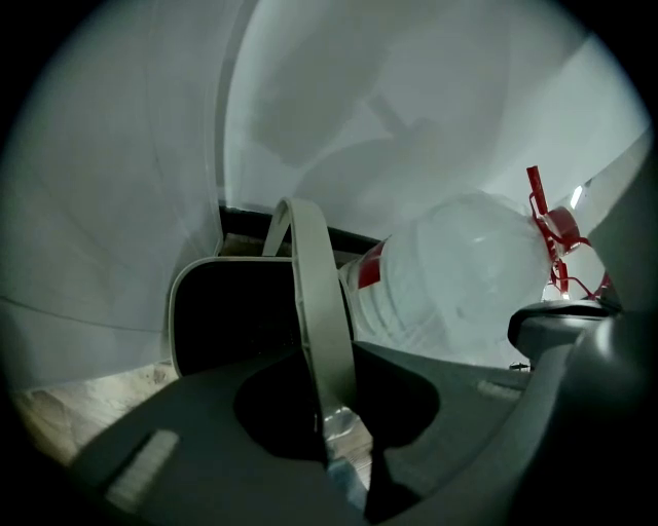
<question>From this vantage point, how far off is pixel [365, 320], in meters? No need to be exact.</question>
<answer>0.25 meters</answer>
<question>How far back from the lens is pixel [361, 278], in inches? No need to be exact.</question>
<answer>11 inches</answer>
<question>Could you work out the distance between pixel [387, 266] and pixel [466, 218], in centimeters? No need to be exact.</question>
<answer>12 centimeters</answer>
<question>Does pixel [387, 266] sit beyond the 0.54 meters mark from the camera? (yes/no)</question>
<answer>No</answer>
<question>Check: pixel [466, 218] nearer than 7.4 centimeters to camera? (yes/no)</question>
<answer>No</answer>
